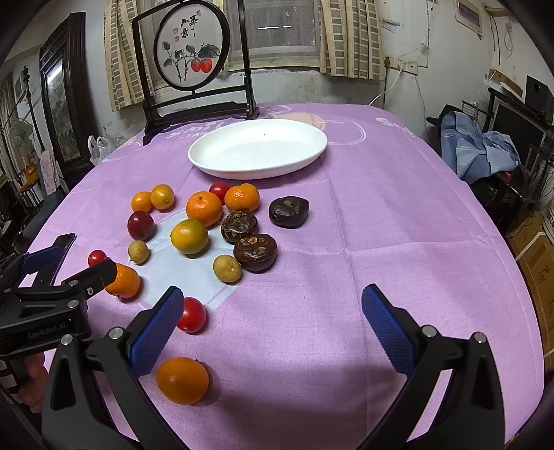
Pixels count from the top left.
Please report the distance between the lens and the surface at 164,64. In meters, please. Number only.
0.458

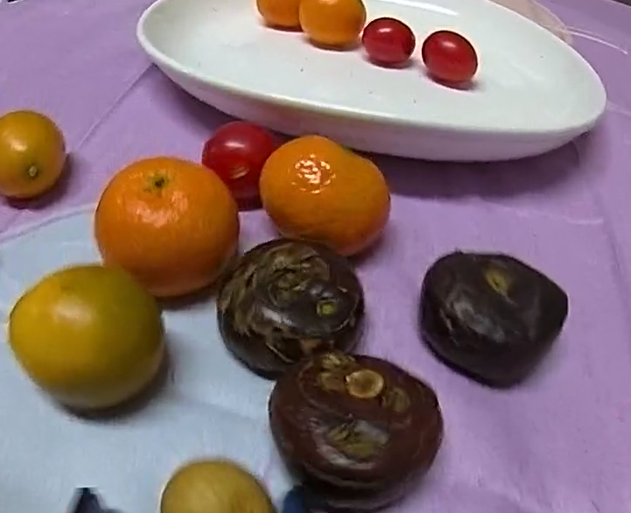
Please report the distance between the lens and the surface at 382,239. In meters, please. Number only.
0.191

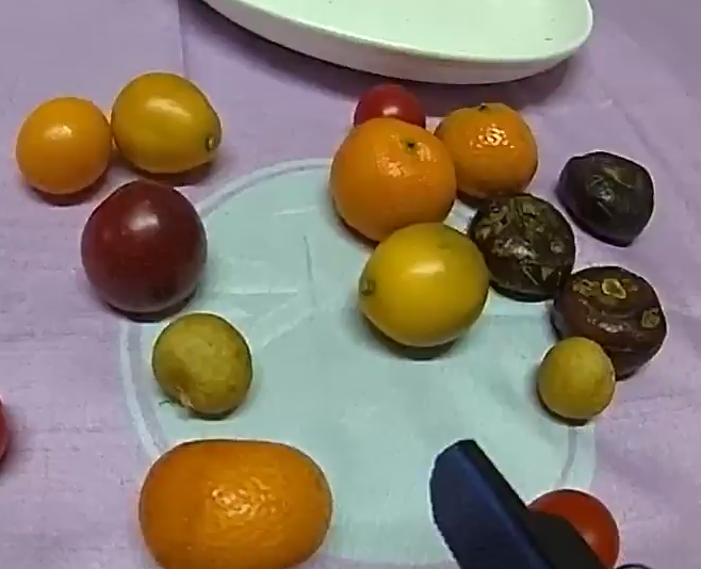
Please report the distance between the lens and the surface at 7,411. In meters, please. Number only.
0.165

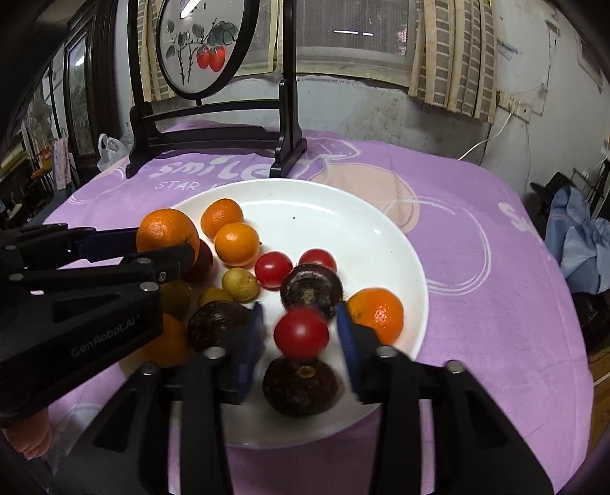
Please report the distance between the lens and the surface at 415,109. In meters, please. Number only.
0.715

